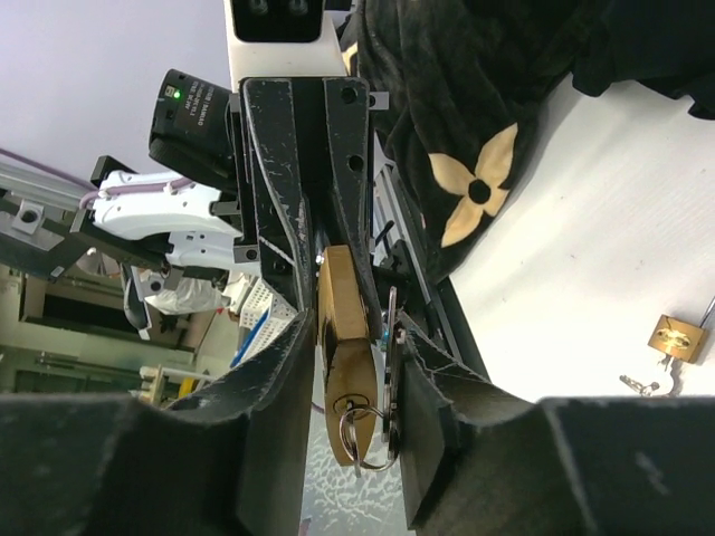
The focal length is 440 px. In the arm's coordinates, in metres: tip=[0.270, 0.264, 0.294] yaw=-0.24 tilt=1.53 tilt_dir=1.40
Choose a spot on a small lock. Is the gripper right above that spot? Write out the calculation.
Small lock: at (678, 340)
Where the gripper would land: (352, 318)
Error right in the picture ≈ -0.010 m (as if seen from straight overhead; perspective puts the point's pixel right of the landing spot)
Error up in the picture ≈ 0.060 m (as if seen from straight overhead; perspective puts the point's pixel below the landing spot)
Picture right, in the arm's axes = (cos(yaw), sin(yaw)) = (cos(-0.24), sin(-0.24)) = (0.971, -0.238)
Picture up, in the arm's axes = (-sin(yaw), cos(yaw)) = (0.238, 0.971)
Move = error right × picture right + error up × picture up = -0.010 × (0.971, -0.238) + 0.060 × (0.238, 0.971) = (0.005, 0.061) m
Target = tip + move = (0.270, 0.264) + (0.005, 0.061) = (0.275, 0.325) m
Distance to move = √(0.005² + 0.061²) = 0.061 m
Lined up (within 0.02 m)? 0.061 ≥ 0.02, so no
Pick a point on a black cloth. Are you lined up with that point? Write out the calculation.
Black cloth: at (656, 44)
Where the gripper would land: (352, 318)
Error right in the picture ≈ 0.083 m
Error up in the picture ≈ 0.246 m
Picture right, in the arm's axes = (cos(yaw), sin(yaw)) = (cos(-0.24), sin(-0.24)) = (0.971, -0.238)
Picture up, in the arm's axes = (-sin(yaw), cos(yaw)) = (0.238, 0.971)
Move = error right × picture right + error up × picture up = 0.083 × (0.971, -0.238) + 0.246 × (0.238, 0.971) = (0.139, 0.219) m
Target = tip + move = (0.270, 0.264) + (0.139, 0.219) = (0.409, 0.483) m
Distance to move = √(0.139² + 0.219²) = 0.259 m
Lined up (within 0.02 m)? 0.259 ≥ 0.02, so no
